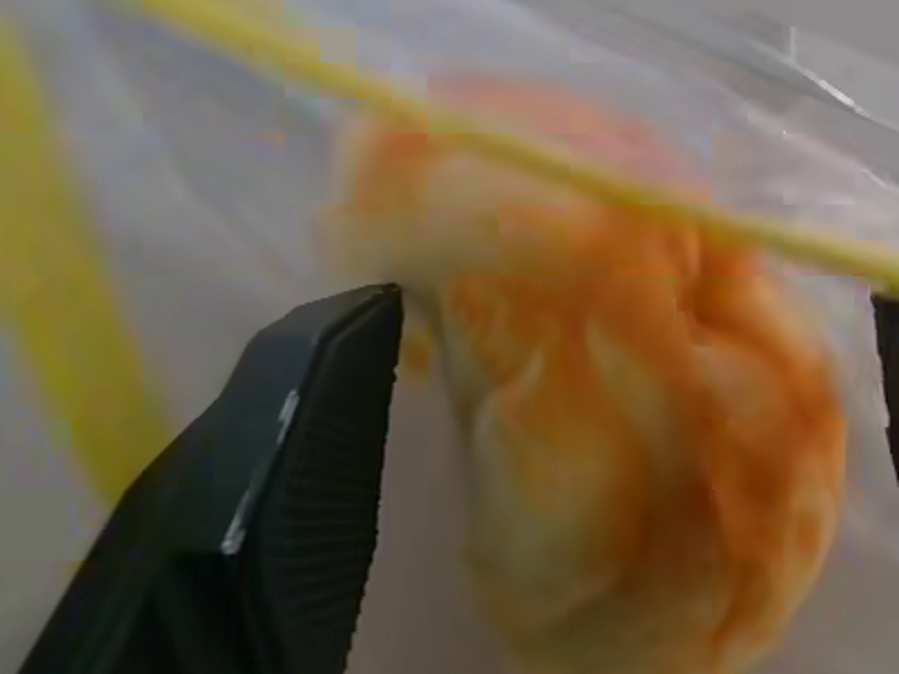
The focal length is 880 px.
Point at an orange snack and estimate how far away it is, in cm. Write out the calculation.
Position in the image: (641, 383)
Opposite edges: (466, 441), (793, 305)
Size in the image = √((793 − 466)² + (441 − 305)²) = 354 px
Real size ≈ 3.8 cm
Distance from the camera = focal length × real size ÷ size in the image = 880 × 3.8 ÷ 354 = 9.4 cm
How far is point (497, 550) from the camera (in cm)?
9.0
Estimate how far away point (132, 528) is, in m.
0.060
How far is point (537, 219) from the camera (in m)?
0.094
